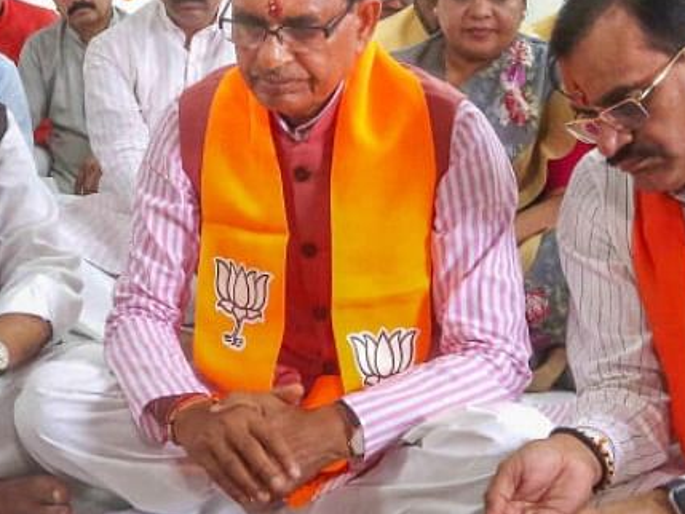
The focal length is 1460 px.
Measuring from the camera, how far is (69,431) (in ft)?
8.59

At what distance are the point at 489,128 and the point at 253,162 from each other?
0.42 meters

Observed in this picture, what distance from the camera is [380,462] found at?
244cm

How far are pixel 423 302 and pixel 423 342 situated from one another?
8 cm

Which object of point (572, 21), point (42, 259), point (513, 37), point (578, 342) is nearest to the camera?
point (572, 21)

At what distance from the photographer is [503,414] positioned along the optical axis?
237cm

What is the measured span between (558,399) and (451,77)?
112 cm

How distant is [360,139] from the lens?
259 cm

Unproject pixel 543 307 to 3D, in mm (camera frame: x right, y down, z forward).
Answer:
(440, 112, 3358)

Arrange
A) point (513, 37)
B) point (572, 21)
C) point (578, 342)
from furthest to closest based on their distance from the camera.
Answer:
1. point (513, 37)
2. point (578, 342)
3. point (572, 21)

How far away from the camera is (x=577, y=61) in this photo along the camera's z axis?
2.03m

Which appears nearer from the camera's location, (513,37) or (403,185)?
(403,185)

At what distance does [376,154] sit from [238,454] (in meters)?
0.62

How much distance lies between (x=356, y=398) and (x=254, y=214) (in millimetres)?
436

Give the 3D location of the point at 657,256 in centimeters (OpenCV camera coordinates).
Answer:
(45, 0, 224)

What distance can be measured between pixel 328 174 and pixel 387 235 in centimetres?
15

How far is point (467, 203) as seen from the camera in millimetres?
2591

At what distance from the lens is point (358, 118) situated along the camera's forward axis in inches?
103

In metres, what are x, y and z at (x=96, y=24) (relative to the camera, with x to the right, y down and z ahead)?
(-0.97, -0.93, 5.73)

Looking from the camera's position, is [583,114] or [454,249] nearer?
[583,114]

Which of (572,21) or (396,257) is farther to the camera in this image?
(396,257)

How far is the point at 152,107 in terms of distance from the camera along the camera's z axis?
4.79 m

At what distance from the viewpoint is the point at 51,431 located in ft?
8.61
